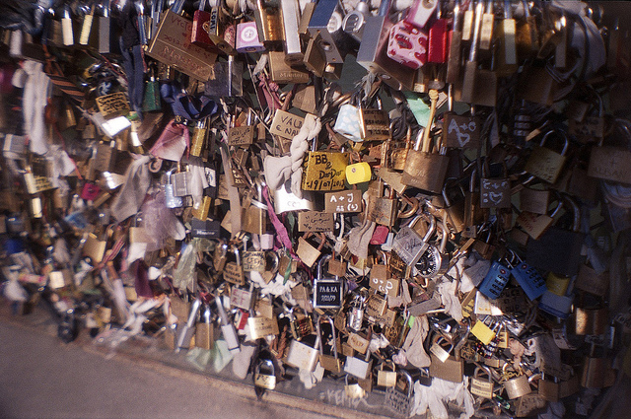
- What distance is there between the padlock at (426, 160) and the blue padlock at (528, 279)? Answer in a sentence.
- The distance separating the padlock at (426, 160) and the blue padlock at (528, 279) is roughly 16.4 cm.
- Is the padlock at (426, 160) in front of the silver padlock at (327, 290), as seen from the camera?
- yep
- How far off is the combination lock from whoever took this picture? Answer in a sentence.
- The combination lock lies at roughly 42.1 cm from the camera.
